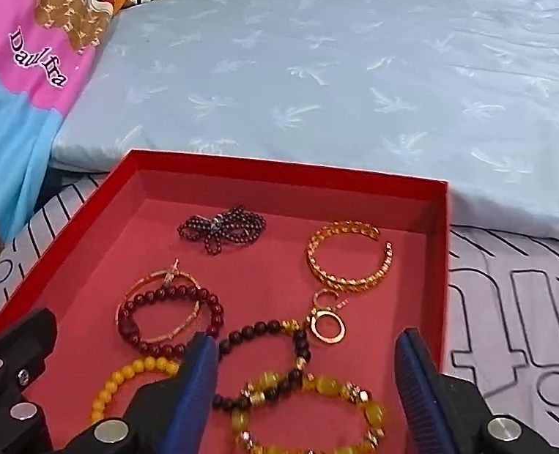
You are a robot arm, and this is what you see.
distance from the surface at (138, 313) to the surface at (360, 395) is roughly 5.9 inches
distance from the surface at (245, 216) to the surface at (273, 175) is roughly 1.5 inches
From the look of it, the surface at (431, 411) is 3.3 inches from the camera.
The camera sees the surface at (499, 250) at a depth of 11.6 inches.
The picture puts the surface at (360, 395) at a depth of 8.7 inches.
The surface at (138, 313) has a depth from the camera of 11.2 inches.
